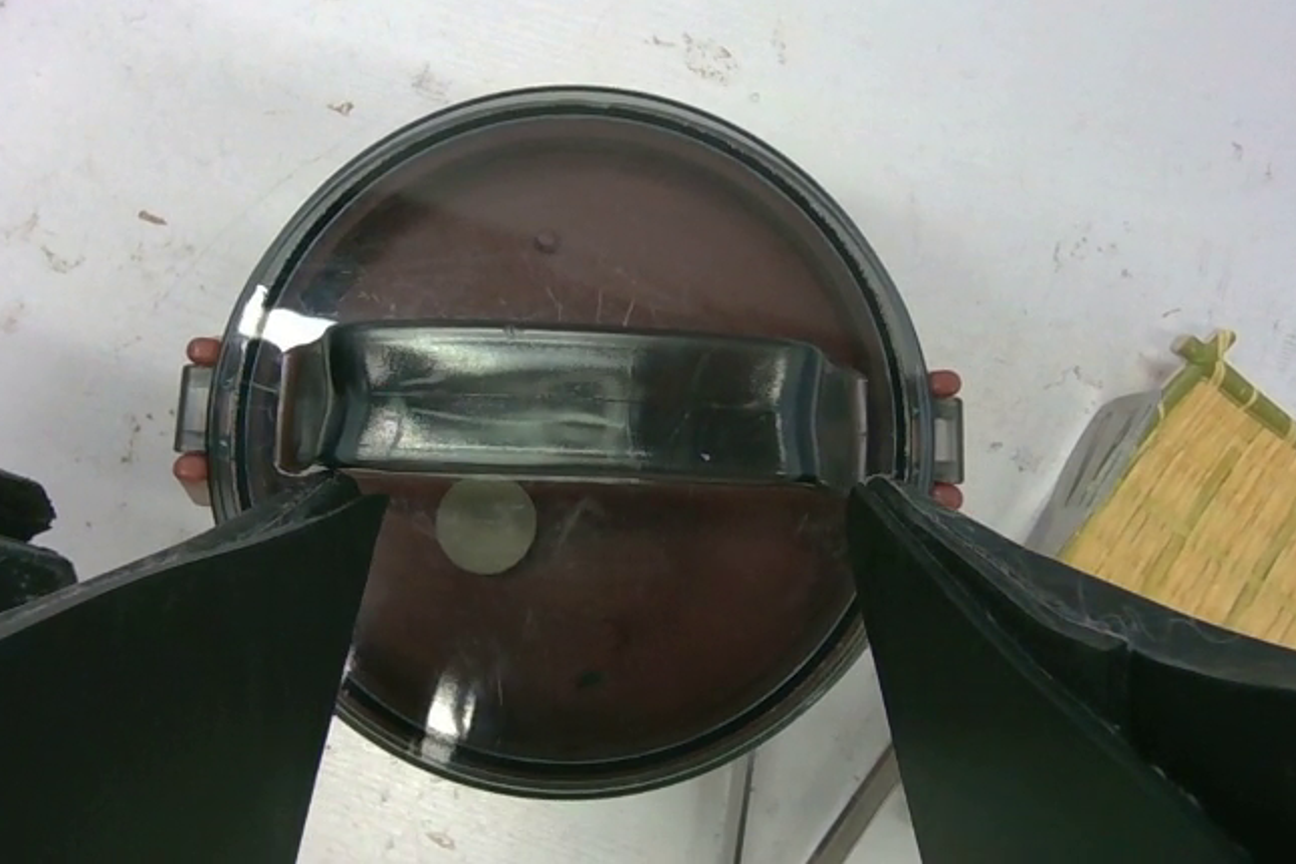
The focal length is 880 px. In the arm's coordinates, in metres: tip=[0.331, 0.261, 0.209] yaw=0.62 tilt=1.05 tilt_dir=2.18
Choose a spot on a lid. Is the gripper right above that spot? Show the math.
Lid: at (710, 400)
Going straight down, the gripper lands at: (606, 487)
Gap right in the picture: about 0.017 m
Gap up in the picture: about 0.013 m
Picture right, in the arm's axes = (cos(yaw), sin(yaw)) = (cos(0.62), sin(0.62)) = (0.814, 0.581)
Picture up, in the arm's axes = (-sin(yaw), cos(yaw)) = (-0.581, 0.814)
Move = gap right * picture right + gap up * picture up = 0.017 * (0.814, 0.581) + 0.013 * (-0.581, 0.814) = (0.006, 0.020) m
Target = tip + move = (0.331, 0.261) + (0.006, 0.020) = (0.337, 0.281) m
Length of the move = sqrt(0.006^2 + 0.020^2) = 0.021 m
Lined up (within 0.02 m)? 0.021 >= 0.02, so no
